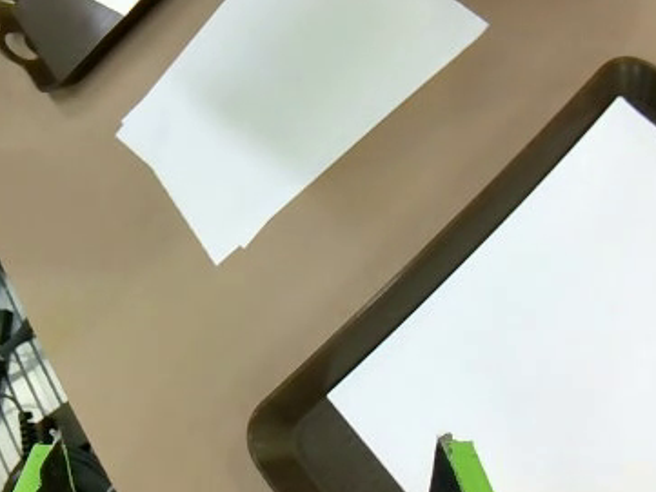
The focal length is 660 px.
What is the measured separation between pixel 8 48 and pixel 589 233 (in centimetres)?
66.9

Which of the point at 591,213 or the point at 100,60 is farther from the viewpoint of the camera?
the point at 100,60

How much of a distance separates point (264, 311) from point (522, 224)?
200 mm

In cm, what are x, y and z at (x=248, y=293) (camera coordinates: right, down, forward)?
(-6.1, 3.6, 50.4)

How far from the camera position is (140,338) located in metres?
0.53

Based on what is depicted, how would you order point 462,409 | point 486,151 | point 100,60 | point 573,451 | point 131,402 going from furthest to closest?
1. point 100,60
2. point 131,402
3. point 486,151
4. point 462,409
5. point 573,451

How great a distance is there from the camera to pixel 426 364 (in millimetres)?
426

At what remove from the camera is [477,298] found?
428 mm

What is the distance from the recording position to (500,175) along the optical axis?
42.5cm

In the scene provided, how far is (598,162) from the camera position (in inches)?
16.77

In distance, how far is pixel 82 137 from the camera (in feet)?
2.09

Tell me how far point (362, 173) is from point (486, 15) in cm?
17.0

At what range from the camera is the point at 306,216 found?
50.7 cm

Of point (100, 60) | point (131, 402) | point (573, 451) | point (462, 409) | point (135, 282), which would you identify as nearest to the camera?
point (573, 451)

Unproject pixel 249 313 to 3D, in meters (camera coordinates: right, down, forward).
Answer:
(-0.059, 0.051, 0.497)

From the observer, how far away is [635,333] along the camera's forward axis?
15.04 inches

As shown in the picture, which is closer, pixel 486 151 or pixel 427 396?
pixel 427 396

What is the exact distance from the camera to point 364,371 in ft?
1.44

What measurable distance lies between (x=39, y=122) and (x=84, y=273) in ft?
0.71

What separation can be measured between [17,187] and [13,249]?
0.08 meters

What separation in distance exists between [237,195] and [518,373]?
26.9 cm

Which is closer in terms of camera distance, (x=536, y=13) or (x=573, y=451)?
(x=573, y=451)

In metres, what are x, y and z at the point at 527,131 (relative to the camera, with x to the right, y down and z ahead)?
(0.147, -0.083, 0.462)
